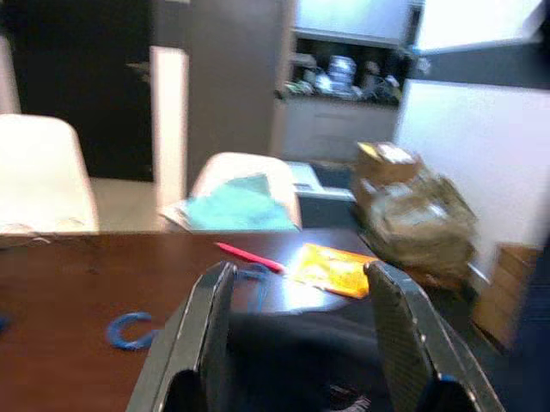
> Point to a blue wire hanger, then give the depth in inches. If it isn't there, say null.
null
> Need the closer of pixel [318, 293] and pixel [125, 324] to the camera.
pixel [125, 324]
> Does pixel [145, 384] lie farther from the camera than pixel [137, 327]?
No
